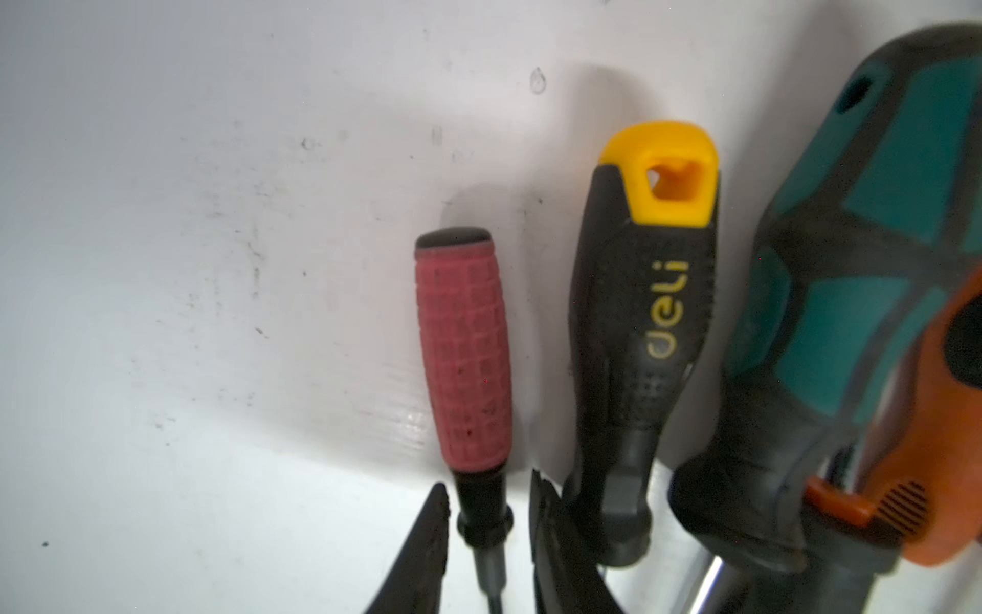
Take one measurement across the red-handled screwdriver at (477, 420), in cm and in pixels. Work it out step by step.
Actual size ≈ 1.8 cm
Opposite edges: (436, 424), (511, 417)
Apparent size = sqrt((511 - 436)^2 + (424 - 417)^2) = 75 px
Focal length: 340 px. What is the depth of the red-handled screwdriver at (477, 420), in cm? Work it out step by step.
Depth = focal length * actual size / apparent size = 340 * 1.8 / 75 = 8.2 cm
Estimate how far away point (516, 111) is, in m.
0.086
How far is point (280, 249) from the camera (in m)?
0.098
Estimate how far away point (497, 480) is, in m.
0.087
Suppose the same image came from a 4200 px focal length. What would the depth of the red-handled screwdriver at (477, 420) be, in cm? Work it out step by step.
Depth = focal length * actual size / apparent size = 4200 * 1.8 / 75 = 100.8 cm
